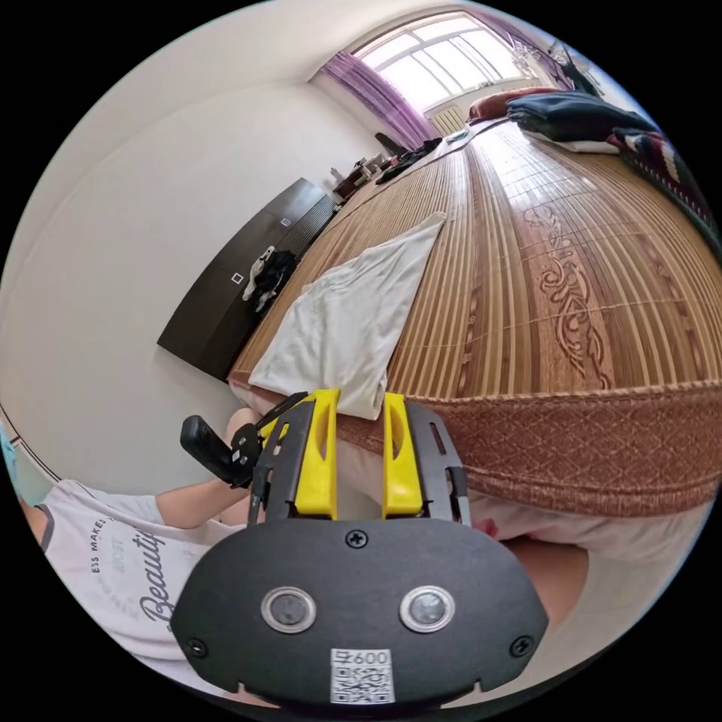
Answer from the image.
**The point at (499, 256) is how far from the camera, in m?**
0.242 metres

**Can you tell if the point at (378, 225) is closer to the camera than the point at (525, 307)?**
no

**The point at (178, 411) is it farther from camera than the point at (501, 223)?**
yes

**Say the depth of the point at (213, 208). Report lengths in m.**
1.401 metres

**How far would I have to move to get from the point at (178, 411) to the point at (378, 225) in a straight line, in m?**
2.016 metres

